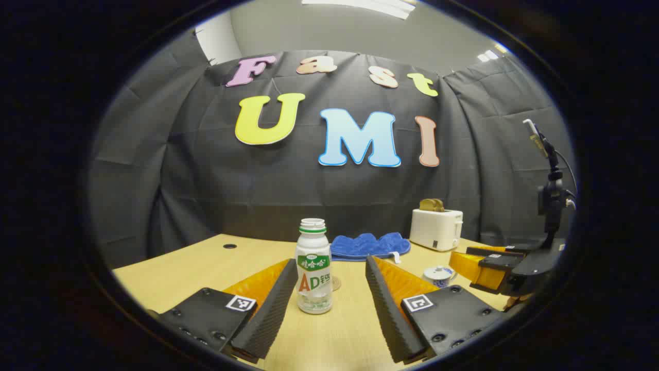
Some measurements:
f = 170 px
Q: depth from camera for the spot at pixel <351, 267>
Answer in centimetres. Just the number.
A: 41.1
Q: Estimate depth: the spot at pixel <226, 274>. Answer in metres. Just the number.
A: 0.302
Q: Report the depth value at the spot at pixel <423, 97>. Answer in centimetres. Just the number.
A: 70.0
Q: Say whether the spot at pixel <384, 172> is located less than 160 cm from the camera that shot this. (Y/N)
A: Y
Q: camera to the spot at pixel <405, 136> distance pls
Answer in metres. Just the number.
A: 0.680
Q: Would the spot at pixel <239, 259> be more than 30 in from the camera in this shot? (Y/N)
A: N
